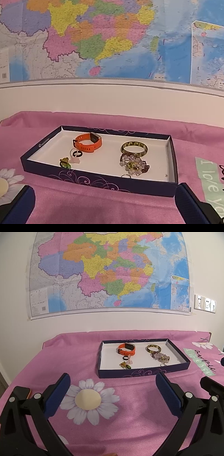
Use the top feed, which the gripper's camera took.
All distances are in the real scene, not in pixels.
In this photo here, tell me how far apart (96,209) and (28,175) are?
166mm

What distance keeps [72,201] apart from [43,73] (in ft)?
1.50

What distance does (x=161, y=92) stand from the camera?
0.49 metres

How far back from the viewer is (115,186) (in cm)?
26.7

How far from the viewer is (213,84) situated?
440mm

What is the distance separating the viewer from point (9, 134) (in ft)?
1.61

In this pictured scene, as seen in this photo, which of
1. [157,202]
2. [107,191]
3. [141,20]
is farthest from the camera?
[141,20]

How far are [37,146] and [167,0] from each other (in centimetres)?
52.8

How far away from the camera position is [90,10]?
18.22 inches

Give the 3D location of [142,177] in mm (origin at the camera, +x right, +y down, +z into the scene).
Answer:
(58, 122, 302)

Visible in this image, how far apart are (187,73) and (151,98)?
0.13m

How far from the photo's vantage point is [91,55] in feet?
1.65

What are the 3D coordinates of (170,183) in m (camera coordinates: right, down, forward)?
(0.093, 0.110, 0.242)

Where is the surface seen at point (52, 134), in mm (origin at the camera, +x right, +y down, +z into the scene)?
(-157, 56, 429)

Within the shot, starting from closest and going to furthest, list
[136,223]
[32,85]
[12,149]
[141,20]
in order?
[136,223], [12,149], [141,20], [32,85]

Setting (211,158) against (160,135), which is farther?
(160,135)

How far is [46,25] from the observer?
0.51 m

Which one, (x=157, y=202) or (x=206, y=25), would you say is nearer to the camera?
(x=157, y=202)

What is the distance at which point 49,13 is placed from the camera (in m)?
0.49

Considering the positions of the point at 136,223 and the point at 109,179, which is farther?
the point at 109,179

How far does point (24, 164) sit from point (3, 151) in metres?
0.13

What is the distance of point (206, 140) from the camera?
45.4 centimetres

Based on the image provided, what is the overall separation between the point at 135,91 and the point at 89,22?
9.99 inches
